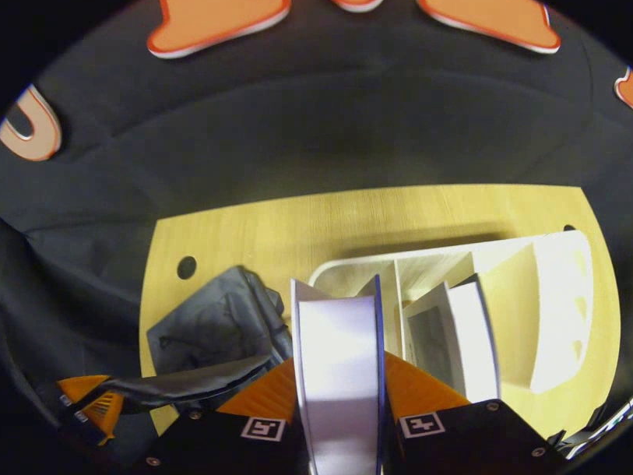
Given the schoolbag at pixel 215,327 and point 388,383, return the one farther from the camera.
the schoolbag at pixel 215,327
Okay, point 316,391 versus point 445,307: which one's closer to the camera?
point 316,391
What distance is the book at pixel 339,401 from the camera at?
3.3 inches
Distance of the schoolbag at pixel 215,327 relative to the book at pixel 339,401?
13.3 inches
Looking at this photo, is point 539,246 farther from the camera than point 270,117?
no
